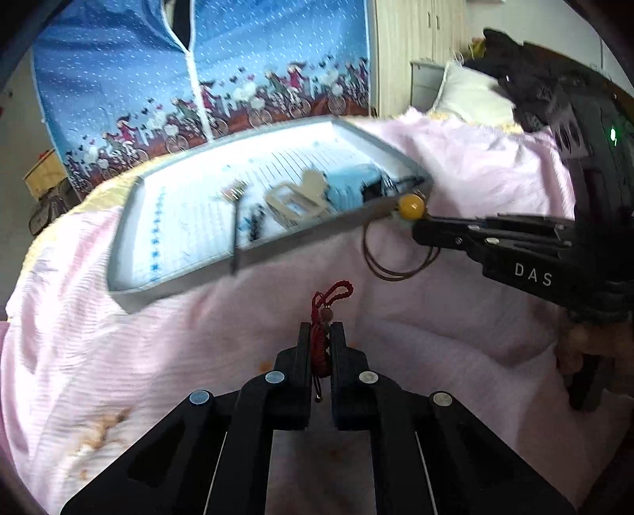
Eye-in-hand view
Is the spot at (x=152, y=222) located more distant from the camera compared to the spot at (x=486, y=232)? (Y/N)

Y

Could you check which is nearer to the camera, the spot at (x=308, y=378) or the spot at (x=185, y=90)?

the spot at (x=308, y=378)

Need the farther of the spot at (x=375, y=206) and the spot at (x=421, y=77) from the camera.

the spot at (x=421, y=77)

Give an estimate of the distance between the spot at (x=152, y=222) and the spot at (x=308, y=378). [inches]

around 10.6 inches

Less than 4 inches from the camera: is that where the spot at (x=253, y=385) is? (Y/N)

Y

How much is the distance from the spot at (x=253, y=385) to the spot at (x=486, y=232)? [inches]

around 5.1 inches

